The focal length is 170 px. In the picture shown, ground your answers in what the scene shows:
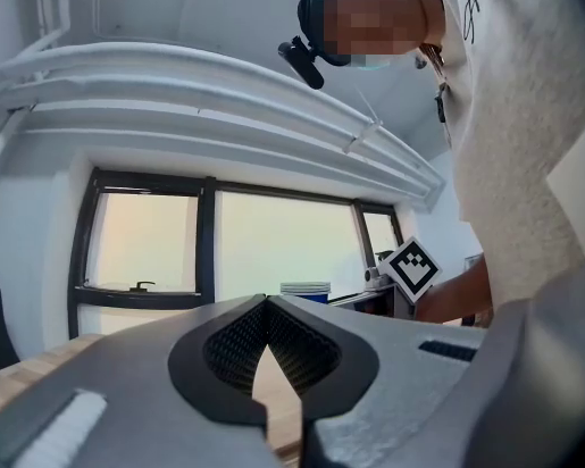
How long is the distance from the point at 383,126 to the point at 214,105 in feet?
10.67

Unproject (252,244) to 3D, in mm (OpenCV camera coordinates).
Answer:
(-314, 89, 1351)

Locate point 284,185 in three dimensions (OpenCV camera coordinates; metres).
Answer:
(-0.067, -0.438, 1.525)

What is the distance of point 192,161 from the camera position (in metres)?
0.98

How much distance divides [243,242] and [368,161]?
154.8 cm

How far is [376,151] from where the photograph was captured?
60.37 inches

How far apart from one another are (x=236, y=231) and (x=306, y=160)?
845mm

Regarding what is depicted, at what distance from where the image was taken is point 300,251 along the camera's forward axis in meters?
1.57

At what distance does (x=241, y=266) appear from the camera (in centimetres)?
126.2

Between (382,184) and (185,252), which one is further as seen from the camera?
(382,184)

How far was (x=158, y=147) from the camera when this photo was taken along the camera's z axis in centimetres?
80.7

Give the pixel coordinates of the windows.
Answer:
[260, 248]

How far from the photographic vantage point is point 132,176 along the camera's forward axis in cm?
90.3

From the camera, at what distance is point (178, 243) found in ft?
3.48

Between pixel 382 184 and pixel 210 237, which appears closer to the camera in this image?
pixel 210 237

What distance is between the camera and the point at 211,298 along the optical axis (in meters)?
1.02

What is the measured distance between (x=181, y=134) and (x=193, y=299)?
1.12m

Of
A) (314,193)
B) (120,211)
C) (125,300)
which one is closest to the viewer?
(125,300)
